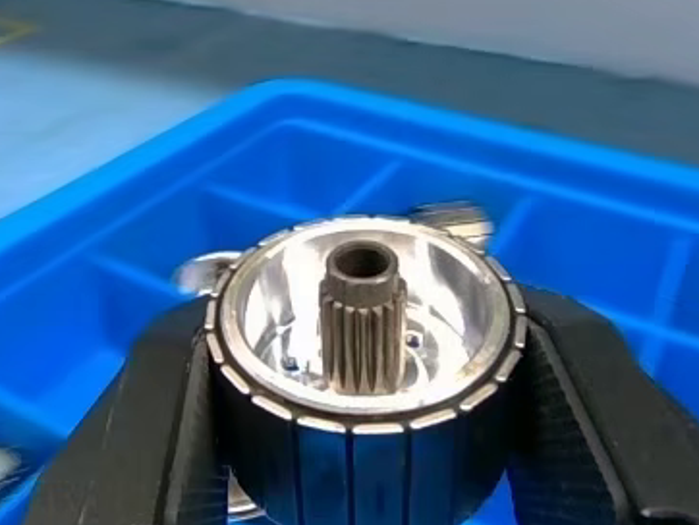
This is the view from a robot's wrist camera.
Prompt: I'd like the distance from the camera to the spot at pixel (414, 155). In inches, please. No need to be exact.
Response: ~10 in

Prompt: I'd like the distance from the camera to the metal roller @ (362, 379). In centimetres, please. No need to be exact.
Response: ~8 cm

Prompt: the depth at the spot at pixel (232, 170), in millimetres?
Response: ~254 mm

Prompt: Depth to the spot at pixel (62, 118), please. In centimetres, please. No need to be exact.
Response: ~46 cm

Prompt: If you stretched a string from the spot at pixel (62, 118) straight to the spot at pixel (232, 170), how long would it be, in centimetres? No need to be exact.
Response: ~25 cm

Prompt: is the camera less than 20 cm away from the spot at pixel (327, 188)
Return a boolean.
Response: false

